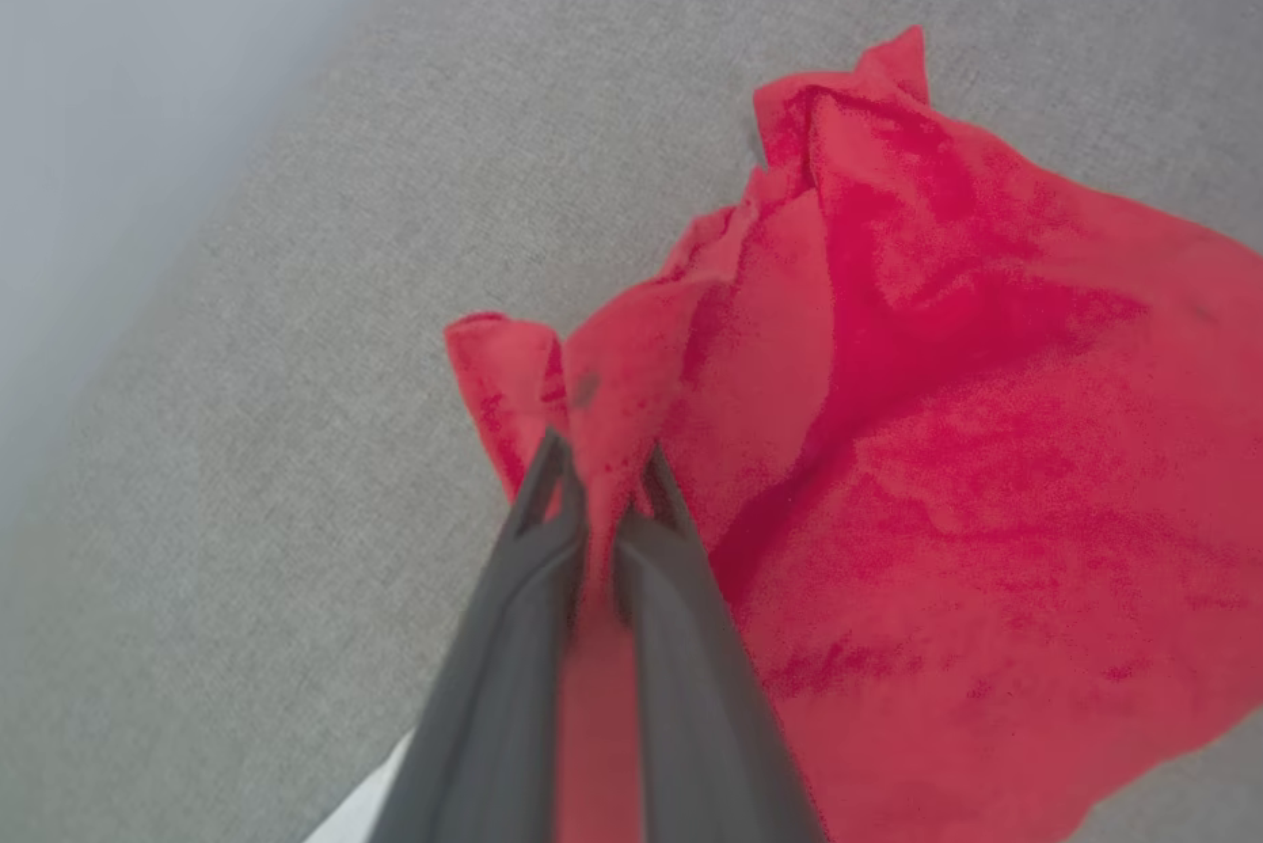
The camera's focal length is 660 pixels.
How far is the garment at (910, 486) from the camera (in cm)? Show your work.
True size ≈ 22.3 cm
Edges: (727, 208), (1111, 790)
Size in the image = √((1111 - 727)² + (790 - 208)²) = 697 px
Depth = focal length × true size / size in the image = 660 × 22.3 / 697 = 21.1 cm
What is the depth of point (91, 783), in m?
0.25
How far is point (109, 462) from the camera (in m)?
0.29
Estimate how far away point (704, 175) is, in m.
0.26
